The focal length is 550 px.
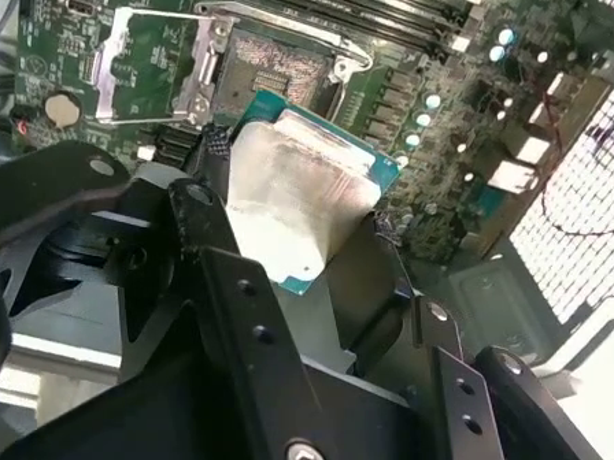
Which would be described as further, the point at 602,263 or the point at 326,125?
the point at 602,263

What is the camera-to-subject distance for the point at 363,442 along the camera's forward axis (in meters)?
0.079

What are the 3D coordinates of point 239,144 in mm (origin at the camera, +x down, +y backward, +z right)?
(-22, -137, -17)

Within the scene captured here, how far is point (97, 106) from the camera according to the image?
1.005 ft

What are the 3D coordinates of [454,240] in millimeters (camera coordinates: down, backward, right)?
(7, -383, 100)

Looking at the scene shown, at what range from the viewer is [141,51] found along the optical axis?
298 millimetres

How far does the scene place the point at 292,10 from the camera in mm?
290

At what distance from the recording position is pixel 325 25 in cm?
29.6

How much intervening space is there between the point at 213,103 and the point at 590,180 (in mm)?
205

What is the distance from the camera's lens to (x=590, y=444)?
0.103 meters

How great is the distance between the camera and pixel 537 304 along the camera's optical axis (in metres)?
0.300

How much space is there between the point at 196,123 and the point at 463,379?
25.8 cm

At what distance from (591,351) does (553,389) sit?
0.081 ft

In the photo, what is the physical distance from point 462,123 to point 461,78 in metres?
0.028

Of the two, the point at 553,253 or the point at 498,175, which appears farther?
the point at 498,175

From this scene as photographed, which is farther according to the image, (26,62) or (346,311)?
(26,62)

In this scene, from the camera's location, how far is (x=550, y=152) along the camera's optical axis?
0.319 meters

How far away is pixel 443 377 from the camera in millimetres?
95

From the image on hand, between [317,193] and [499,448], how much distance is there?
0.080m

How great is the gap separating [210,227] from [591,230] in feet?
0.784

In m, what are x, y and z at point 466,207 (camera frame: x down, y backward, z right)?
(-0.015, -0.371, 0.105)

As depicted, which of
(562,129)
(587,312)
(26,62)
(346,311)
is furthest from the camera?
(562,129)

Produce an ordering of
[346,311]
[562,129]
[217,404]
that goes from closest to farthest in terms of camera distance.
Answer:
[217,404]
[346,311]
[562,129]
